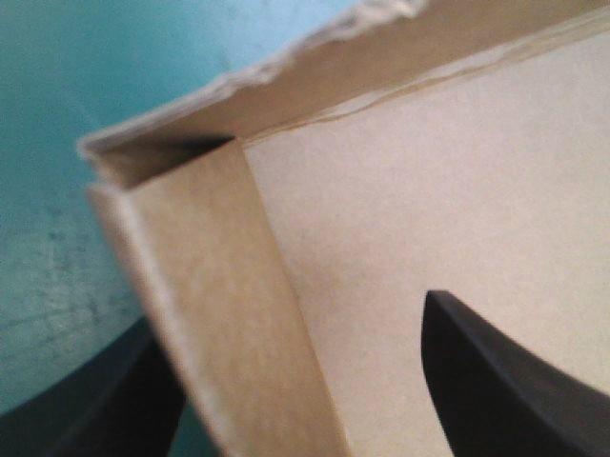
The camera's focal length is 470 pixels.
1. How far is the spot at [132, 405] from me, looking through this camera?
About 3.3 in.
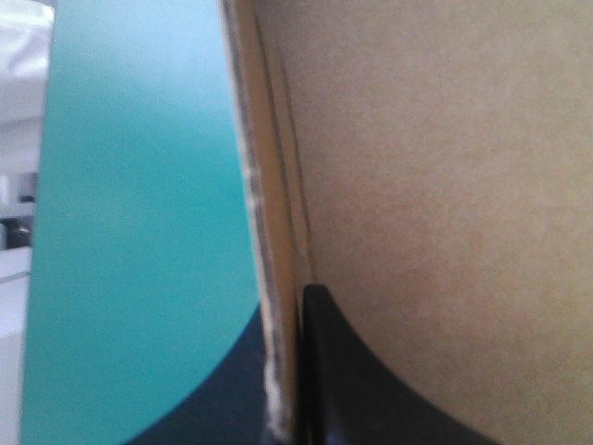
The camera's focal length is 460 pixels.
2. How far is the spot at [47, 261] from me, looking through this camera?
About 17.6 in.
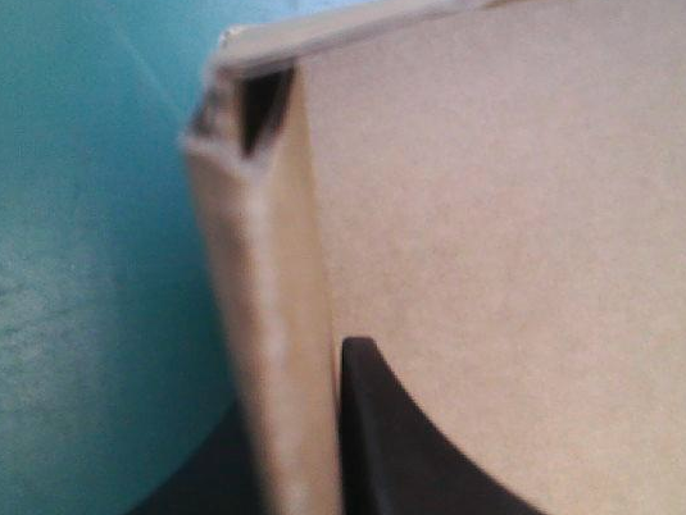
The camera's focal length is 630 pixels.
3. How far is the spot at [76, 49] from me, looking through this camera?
About 6.4 in.
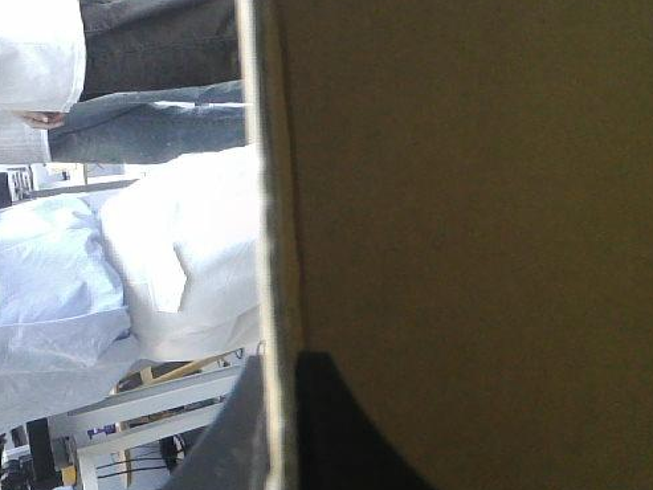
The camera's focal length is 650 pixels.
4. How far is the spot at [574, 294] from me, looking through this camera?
About 6.0 in.
